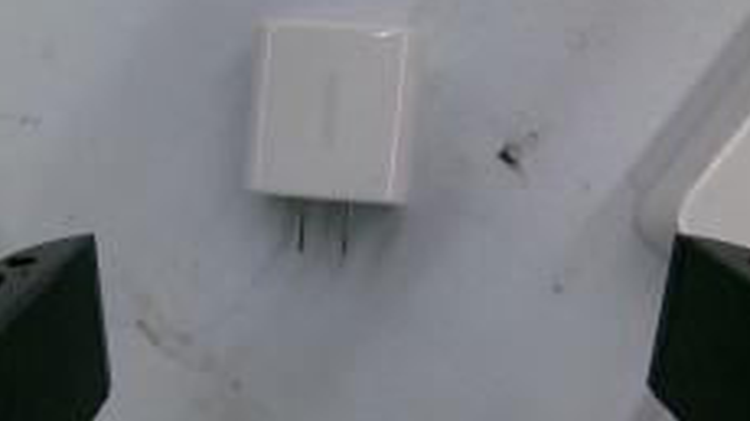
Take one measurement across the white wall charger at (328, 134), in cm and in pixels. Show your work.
Physical span ≈ 4.3 cm
Opposite edges: (253, 129), (409, 141)
Span in the image = √((409 − 253)² + (141 − 129)²) = 156 px
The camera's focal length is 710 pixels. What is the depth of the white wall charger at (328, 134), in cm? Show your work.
Depth = focal length × physical span / span in the image = 710 × 4.3 / 156 = 19.6 cm
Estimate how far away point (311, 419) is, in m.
0.225
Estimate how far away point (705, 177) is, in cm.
18.2
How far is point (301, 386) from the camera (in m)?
0.225
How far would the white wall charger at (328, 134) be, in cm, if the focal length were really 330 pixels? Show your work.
Depth = focal length × physical span / span in the image = 330 × 4.3 / 156 = 9.1 cm
